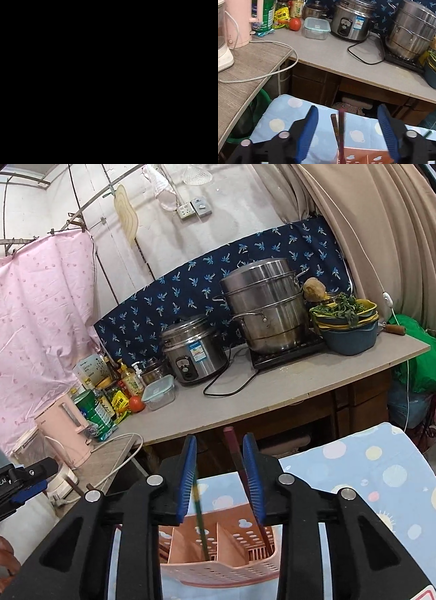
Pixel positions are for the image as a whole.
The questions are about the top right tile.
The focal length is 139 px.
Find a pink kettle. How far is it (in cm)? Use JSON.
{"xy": [241, 16], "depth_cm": 38.7}
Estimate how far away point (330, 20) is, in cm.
98.3
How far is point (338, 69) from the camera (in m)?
0.578
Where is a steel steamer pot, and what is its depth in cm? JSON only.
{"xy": [412, 28], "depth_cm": 65.3}
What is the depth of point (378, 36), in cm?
109.6
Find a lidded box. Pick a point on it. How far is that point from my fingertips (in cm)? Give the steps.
Where the fingertips would meet: at (346, 107), depth ≈ 13.1 cm
Lidded box: at (316, 28), depth ≈ 69.6 cm
Forward = object depth − fingertip depth = 69.6 − 13.1 = 56.5 cm
Right of the fingertips ≈ -16.3 cm
Down from the fingertips ≈ -25.7 cm
Distance = √(forward² + right² + down²) = √(56.5² + (-16.3)² + (-25.7)²) = 64.2 cm
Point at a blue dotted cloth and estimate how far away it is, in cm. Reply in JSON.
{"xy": [279, 123], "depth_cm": 35.0}
